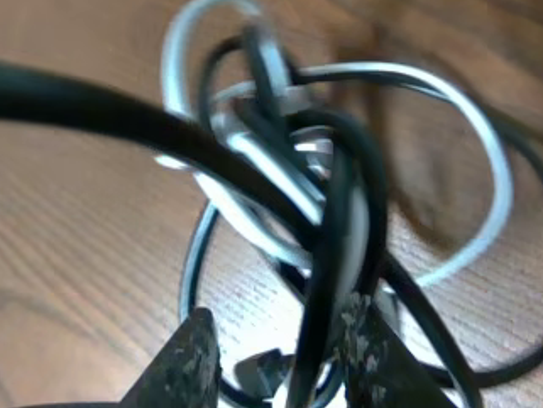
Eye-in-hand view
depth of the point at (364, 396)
7.2cm
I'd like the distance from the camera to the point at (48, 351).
30.1cm
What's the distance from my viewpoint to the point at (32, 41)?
30.6cm
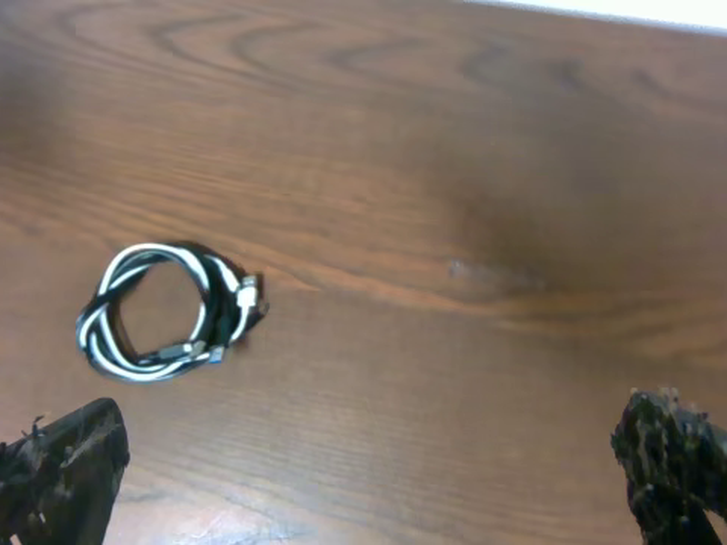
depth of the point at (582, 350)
39.5cm
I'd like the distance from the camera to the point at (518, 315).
40.6cm
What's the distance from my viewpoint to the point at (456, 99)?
47.9cm
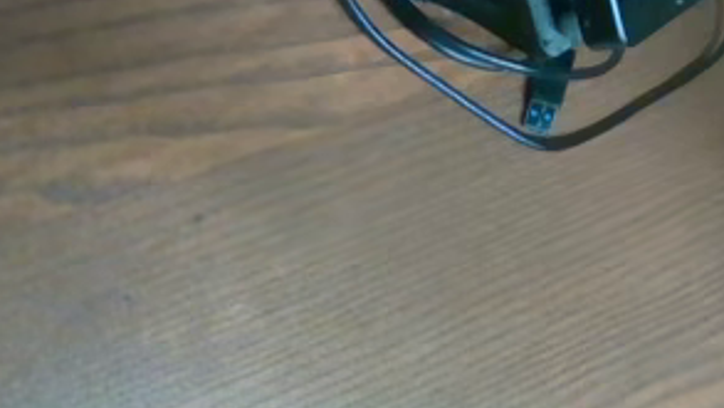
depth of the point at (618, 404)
34.2cm
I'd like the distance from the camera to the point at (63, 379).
27.7cm
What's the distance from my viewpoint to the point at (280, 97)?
31.9cm
